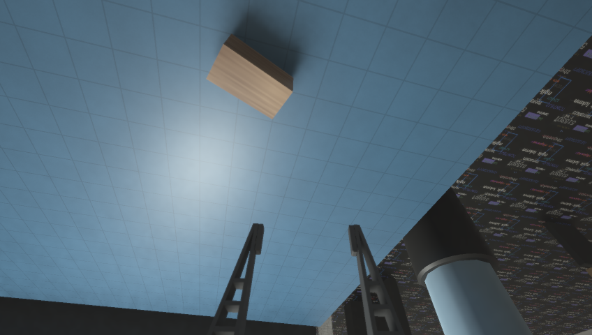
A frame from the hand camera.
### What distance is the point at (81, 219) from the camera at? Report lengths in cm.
26.4 cm

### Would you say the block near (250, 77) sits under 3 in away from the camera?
nope

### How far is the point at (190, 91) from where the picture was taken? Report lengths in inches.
6.7 in

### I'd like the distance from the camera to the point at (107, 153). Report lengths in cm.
20.7 cm

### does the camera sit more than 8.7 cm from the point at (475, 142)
yep

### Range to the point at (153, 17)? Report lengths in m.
0.142 m

